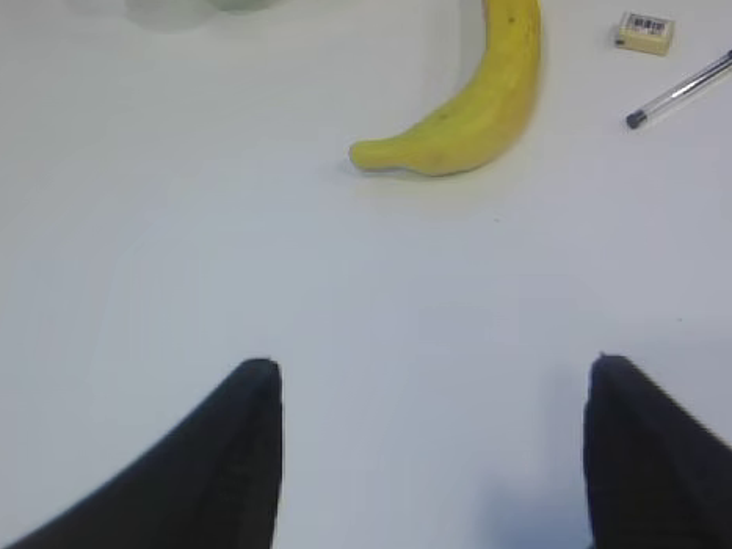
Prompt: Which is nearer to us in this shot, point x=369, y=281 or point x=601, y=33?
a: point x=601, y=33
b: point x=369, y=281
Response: b: point x=369, y=281

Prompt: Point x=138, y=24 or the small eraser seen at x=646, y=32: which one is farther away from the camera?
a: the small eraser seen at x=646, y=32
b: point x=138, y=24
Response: b: point x=138, y=24

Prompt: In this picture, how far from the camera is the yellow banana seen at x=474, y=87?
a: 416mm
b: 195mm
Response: a: 416mm

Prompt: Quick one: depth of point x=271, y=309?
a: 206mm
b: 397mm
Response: b: 397mm

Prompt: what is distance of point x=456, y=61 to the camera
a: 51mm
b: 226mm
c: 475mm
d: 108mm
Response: c: 475mm

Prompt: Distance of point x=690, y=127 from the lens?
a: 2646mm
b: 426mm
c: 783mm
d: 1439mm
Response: b: 426mm

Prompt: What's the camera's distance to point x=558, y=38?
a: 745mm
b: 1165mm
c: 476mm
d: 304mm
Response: c: 476mm

